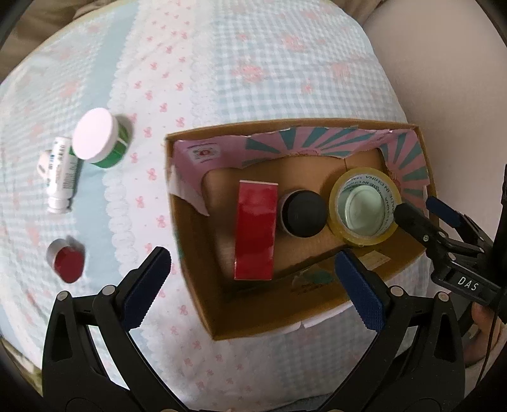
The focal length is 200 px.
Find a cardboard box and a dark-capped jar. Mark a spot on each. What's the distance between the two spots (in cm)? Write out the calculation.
Cardboard box: pixel (263, 320), depth ~ 13.3 cm
Dark-capped jar: pixel (306, 215), depth ~ 18.2 cm
Offset in the image plane ~ 9.1 cm
Depth offset = 18.2 - 13.3 = 4.9 cm
Distance = sqrt(offset in the image plane**2 + depth offset**2) = sqrt(9.1**2 + 4.9**2) = 10.3 cm
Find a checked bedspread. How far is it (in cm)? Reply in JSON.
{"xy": [253, 63], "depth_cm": 24.8}
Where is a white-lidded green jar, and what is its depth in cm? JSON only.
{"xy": [98, 136], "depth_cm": 16.7}
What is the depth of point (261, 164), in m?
0.232
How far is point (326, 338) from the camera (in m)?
0.223
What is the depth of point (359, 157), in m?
0.255
